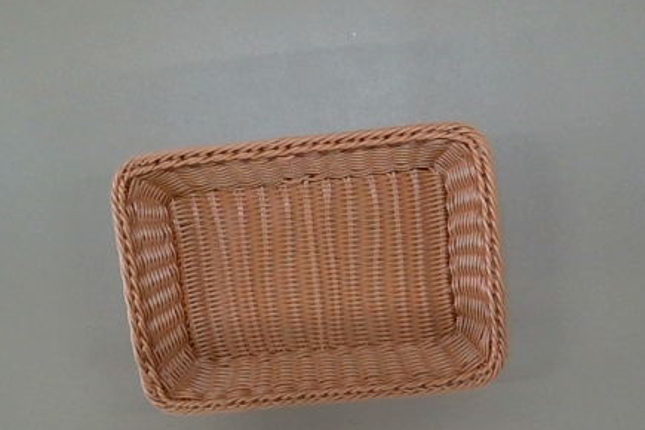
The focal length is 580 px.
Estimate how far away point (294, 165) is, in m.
0.54
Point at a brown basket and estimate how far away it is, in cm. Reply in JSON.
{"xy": [318, 267], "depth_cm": 57.9}
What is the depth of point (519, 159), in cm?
56.6
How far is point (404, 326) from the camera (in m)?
0.59
